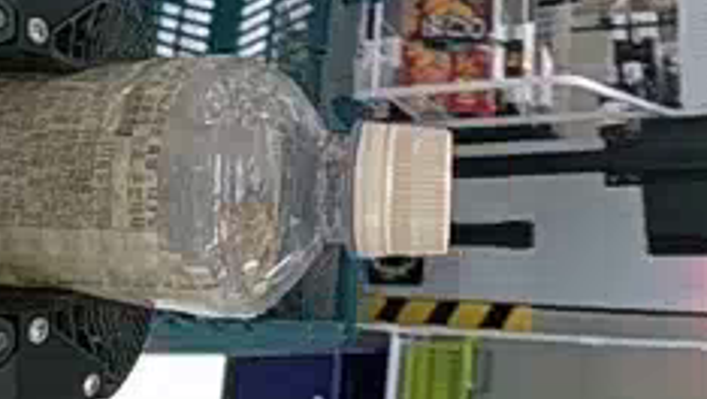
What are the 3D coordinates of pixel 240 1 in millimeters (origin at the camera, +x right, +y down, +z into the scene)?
(-95, -168, 555)

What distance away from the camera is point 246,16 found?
550 millimetres

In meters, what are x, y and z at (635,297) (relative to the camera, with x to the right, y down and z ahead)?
(0.874, 0.303, 1.995)

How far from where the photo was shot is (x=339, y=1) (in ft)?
1.65

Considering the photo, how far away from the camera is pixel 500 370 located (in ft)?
6.90

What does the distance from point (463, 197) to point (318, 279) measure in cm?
191.7

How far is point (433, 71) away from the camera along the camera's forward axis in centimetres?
155.3

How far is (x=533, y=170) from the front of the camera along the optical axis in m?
1.41

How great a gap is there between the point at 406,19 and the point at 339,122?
3.899ft

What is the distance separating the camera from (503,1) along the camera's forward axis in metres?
1.39

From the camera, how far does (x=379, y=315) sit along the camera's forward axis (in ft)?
7.69

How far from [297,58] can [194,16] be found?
4.96 inches

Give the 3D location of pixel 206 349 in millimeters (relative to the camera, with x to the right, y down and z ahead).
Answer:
(-73, 75, 336)

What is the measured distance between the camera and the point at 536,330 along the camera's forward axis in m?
2.08

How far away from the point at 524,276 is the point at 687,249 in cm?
84.4

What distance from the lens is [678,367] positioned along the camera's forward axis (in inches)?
73.43

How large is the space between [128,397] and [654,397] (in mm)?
1696

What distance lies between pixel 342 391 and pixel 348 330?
61.80 inches
